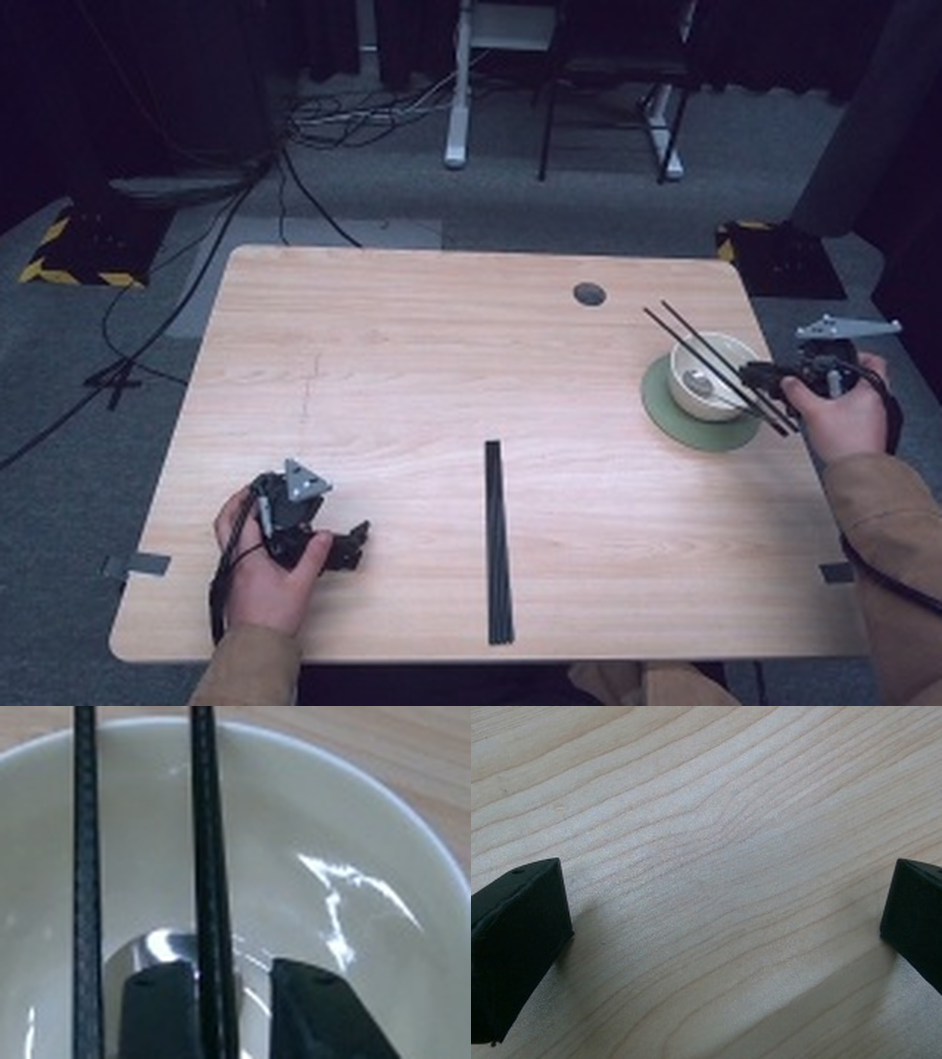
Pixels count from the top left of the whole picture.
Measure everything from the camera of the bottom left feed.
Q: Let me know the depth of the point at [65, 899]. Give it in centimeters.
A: 17.9 cm
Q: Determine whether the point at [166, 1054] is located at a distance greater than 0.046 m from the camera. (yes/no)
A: yes
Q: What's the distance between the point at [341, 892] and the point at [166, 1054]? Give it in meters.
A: 0.099 m
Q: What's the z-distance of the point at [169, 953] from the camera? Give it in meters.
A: 0.185 m
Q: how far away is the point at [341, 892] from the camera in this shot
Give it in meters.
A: 0.171 m
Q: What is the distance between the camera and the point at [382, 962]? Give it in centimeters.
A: 16.5 cm
